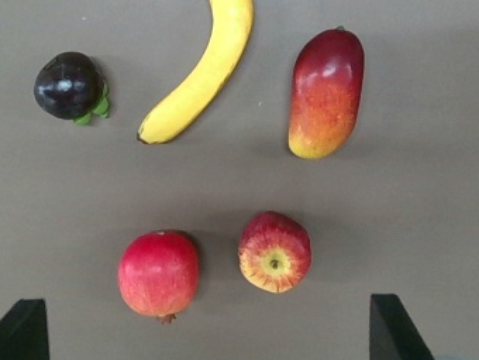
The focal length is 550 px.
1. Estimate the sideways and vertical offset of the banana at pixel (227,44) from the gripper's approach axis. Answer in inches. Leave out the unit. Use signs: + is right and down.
(-0.3, -3.3)
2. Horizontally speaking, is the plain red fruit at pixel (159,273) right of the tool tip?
No
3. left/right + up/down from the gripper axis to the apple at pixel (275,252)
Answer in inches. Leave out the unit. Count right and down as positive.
(1.4, 4.0)
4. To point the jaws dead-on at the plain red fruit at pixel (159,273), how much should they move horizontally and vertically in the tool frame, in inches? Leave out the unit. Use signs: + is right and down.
(-2.7, 4.8)
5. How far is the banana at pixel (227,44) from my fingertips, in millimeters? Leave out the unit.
348
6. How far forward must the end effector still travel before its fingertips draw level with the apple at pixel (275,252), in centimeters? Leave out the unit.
32.1
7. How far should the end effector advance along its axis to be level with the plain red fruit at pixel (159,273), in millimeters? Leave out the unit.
325
